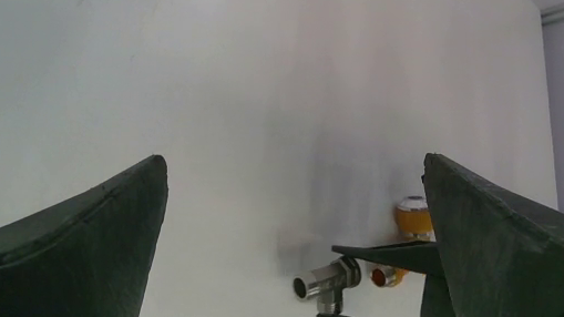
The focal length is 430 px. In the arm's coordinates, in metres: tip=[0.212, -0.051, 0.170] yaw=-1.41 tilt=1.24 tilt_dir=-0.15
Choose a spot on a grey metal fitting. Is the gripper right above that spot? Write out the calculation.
Grey metal fitting: pixel (324, 284)
Spot straight below the gripper: (121, 188)
Gap right in the image: about 0.147 m
Gap up in the image: about -0.068 m
Image right, in the arm's axes = (cos(yaw), sin(yaw)) = (cos(-1.41), sin(-1.41)) = (0.160, -0.987)
Image up, in the arm's axes = (-sin(yaw), cos(yaw)) = (0.987, 0.160)
Move = gap right * image right + gap up * image up = 0.147 * (0.160, -0.987) + (-0.068) * (0.987, 0.160) = (-0.044, -0.156) m
Target = tip + move = (0.212, -0.051) + (-0.044, -0.156) = (0.168, -0.207) m
Distance to move = sqrt((-0.044)^2 + (-0.156)^2) = 0.162 m
Lined up (within 0.02 m)? 0.162 >= 0.02, so no
